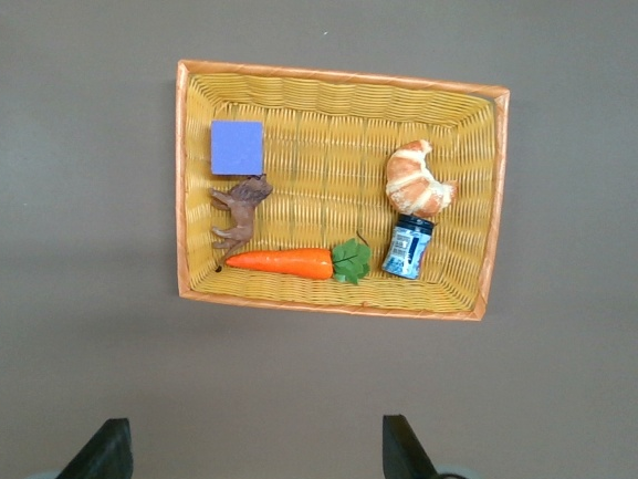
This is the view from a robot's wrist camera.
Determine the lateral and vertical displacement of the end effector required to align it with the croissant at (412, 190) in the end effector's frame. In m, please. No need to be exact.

Right: 0.17 meters and up: 0.11 meters.

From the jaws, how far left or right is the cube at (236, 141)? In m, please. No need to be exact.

Left: 0.04 meters.

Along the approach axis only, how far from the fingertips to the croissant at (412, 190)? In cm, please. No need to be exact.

Roughly 38 centimeters.

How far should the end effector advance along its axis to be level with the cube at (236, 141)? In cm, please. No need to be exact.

Roughly 35 centimeters.

